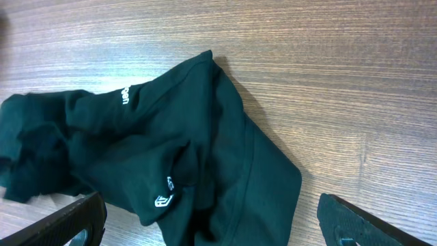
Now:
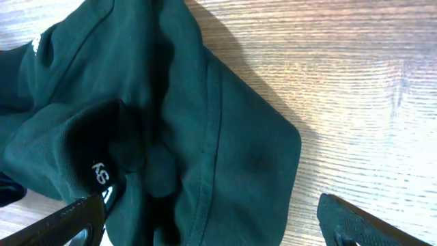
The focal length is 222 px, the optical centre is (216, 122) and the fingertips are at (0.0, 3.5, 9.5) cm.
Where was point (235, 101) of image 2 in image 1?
[262, 147]
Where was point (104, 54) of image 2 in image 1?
[173, 107]
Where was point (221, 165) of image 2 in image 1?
[250, 187]
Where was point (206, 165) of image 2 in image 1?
[241, 186]
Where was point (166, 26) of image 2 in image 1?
[220, 96]
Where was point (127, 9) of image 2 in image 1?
[196, 83]
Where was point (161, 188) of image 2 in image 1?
[203, 202]
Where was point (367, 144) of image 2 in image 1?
[345, 185]
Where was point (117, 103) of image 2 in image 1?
[190, 140]
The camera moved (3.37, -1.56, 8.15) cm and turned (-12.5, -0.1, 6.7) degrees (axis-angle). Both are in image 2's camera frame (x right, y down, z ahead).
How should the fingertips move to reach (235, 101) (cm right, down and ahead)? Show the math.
Same point in image 1: (262, 147)
Lens distortion: small
Without the rotation = (262, 147) rotated by (12.5, 0.1, -6.7) degrees = (262, 93)
Parallax in x = 262 - 235 = 27 px
Pixels from centre = 262 - 216 = 46 px
Depth = (focal length * move right - pixels from centre * move ahead) / parallax = (222 * 3.37 - 46 * 8.15) / 27 = (748.14 - 374.9) / 27 = 373.24 / 27 = 13.8 cm
Right of the camera = (x - centre x) * depth / focal length = (235 - 216) * 13.8 / 222 = 1.2 cm
Down from the camera = (y - centre y) * depth / focal length = (101 - 122) * 13.8 / 222 = -1.3 cm
From the fingertips = (right, down, depth) - fingertips = (1.2, -1.3, 13.8) - (0.0, 3.5, 9.5) = (1.2, -4.8, 4.3) cm
Between the fingers? no
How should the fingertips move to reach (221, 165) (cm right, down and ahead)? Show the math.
Same point in image 1: (250, 187)
Lens distortion: small
Without the rotation = (250, 187) rotated by (12.5, 0.1, -6.7) degrees = (253, 133)
Parallax in x = 253 - 221 = 32 px
Pixels from centre = 253 - 216 = 37 px
Depth = (focal length * move right - pixels from centre * move ahead) / parallax = (222 * 3.37 - 37 * 8.15) / 32 = (748.14 - 301.55) / 32 = 446.59 / 32 = 14.0 cm
Right of the camera = (x - centre x) * depth / focal length = (221 - 216) * 14.0 / 222 = 0.3 cm
Down from the camera = (y - centre y) * depth / focal length = (165 - 122) * 14.0 / 222 = 2.7 cm
From the fingertips = (right, down, depth) - fingertips = (0.3, 2.7, 14.0) - (0.0, 3.5, 9.5) = (0.3, -0.8, 4.5) cm
Between the fingers? no
